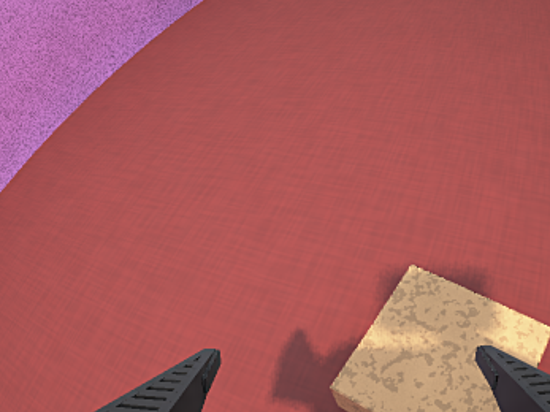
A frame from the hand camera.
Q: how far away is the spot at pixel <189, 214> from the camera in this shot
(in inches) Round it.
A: About 12 in
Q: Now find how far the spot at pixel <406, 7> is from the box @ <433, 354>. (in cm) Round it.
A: About 44 cm
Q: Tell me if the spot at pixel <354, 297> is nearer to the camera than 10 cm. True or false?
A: False
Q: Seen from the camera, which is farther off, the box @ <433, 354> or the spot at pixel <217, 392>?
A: The spot at pixel <217, 392>
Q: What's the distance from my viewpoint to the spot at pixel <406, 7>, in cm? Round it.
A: About 47 cm
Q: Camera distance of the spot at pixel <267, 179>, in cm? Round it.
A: About 31 cm
